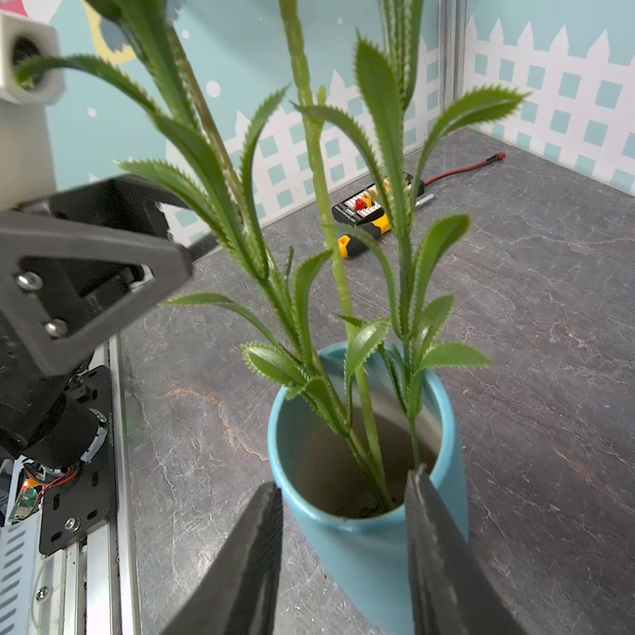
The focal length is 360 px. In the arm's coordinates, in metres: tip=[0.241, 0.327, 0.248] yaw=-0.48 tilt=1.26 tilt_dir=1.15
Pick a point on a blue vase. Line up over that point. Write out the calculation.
Blue vase: at (361, 547)
Going straight down, the gripper lands at: (353, 538)
Gap right in the image ~ 0.001 m
Gap up in the image ~ 0.000 m
Image right, in the arm's axes = (cos(yaw), sin(yaw)) = (cos(-0.48), sin(-0.48)) = (0.887, -0.462)
Image up, in the arm's axes = (-sin(yaw), cos(yaw)) = (0.462, 0.887)
Move = gap right * image right + gap up * image up = 0.001 * (0.887, -0.462) + 0.000 * (0.462, 0.887) = (0.001, 0.000) m
Target = tip + move = (0.241, 0.327) + (0.001, 0.000) = (0.242, 0.327) m
Length of the move = sqrt(0.001**2 + 0.000**2) = 0.001 m
Lined up before moving (within 0.02 m)? 0.001 < 0.02, so yes
